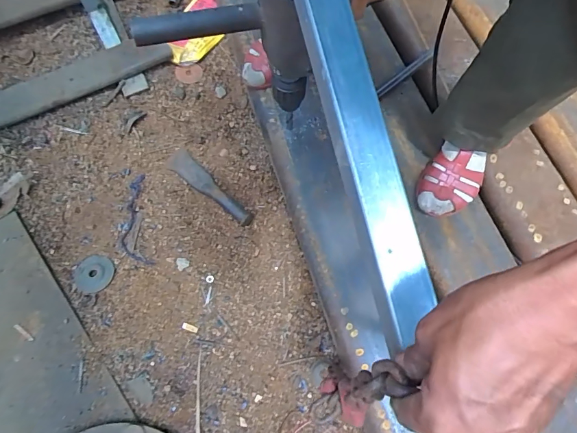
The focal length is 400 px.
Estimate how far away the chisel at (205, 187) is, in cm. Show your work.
Edges: (173, 154), (245, 225)
Physical span ≈ 21.2 cm
Span in the image = √((245 − 173)² + (225 − 154)²) = 101 px
Depth = focal length × physical span / span in the image = 400 × 21.2 / 101 = 84.0 cm
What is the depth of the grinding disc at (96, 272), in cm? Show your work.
Edges: (72, 274), (114, 274)
Physical span ≈ 8.1 cm
Span in the image = 114 − 72 = 42 px
Depth = focal length × physical span / span in the image = 400 × 8.1 / 42 = 77.1 cm
